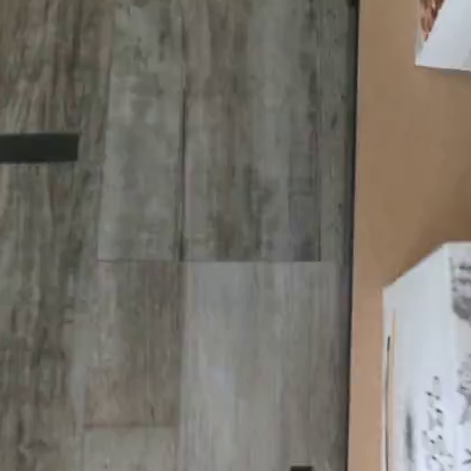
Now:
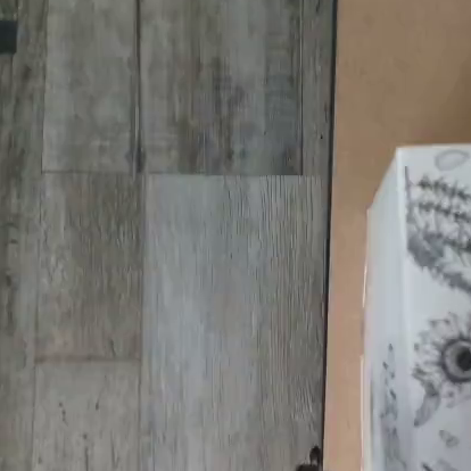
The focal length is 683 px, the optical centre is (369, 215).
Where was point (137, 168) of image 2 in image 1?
[179, 257]
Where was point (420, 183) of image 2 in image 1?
[459, 266]
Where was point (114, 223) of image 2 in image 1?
[158, 304]
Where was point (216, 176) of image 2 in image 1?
[247, 263]
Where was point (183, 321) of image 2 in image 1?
[216, 390]
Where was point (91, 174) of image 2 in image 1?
[139, 262]
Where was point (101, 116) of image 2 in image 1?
[150, 213]
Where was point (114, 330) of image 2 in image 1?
[155, 399]
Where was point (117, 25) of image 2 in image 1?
[165, 137]
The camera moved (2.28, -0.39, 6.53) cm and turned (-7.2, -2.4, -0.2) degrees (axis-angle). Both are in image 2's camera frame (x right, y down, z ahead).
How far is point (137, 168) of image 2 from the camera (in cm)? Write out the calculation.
Match in image 1: (179, 257)
Lens distortion: small
Corrected for the turn = (179, 257) rotated by (7.2, 2.4, 0.2) degrees = (209, 170)
Parallax in x = 209 - 137 = 72 px
Pixels from centre = 209 - 369 = -160 px
Depth = (focal length · move right - pixels from centre · move ahead) / parallax = (683 · 2.28 - (-160) · 6.53) / 72 = (1557.24 - (-1044.8)) / 72 = 2602.04 / 72 = 36.1 cm
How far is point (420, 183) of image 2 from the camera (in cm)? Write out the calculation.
Match in image 1: (459, 266)
Lens distortion: small
Corrected for the turn = (459, 266) rotated by (7.2, 2.4, 0.2) degrees = (488, 180)
Parallax in x = 488 - 420 = 68 px
Pixels from centre = 488 - 369 = 119 px
Depth = (focal length · move right - pixels from centre · move ahead) / parallax = (683 · 2.28 - 119 · 6.53) / 68 = (1557.24 - 777.07) / 68 = 780.17 / 68 = 11.5 cm
